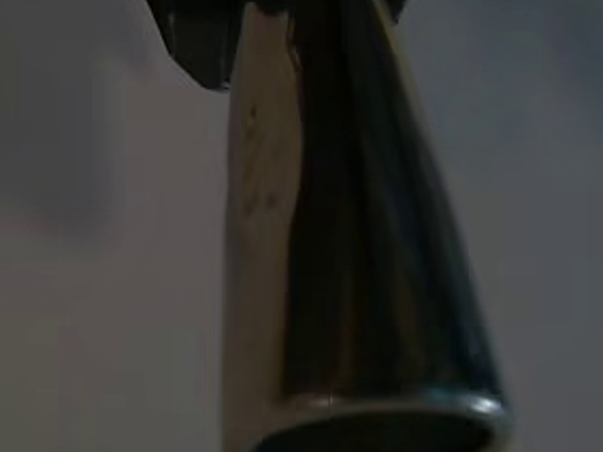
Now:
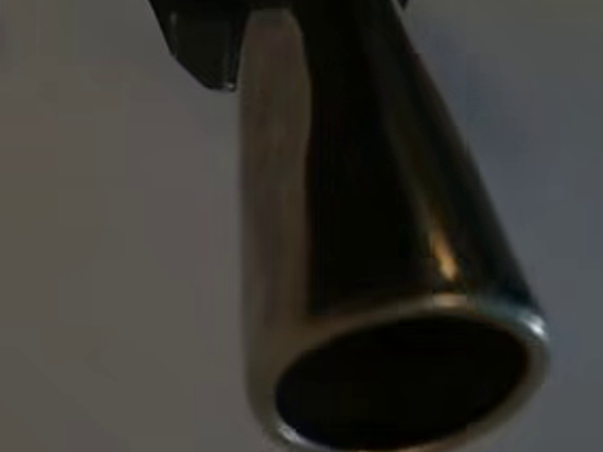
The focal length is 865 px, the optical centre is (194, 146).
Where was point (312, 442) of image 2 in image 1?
on the gripper
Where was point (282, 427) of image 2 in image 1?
on the gripper
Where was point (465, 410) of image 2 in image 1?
on the gripper
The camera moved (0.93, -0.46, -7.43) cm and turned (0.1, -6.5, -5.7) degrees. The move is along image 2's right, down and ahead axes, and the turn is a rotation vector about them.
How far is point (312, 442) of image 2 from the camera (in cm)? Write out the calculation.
Match in image 1: it moves with the camera, so can't triangulate
Depth by eye: about 6.9 cm
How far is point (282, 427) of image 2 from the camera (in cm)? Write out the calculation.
Match in image 1: it moves with the camera, so can't triangulate
Depth by eye: about 6.7 cm
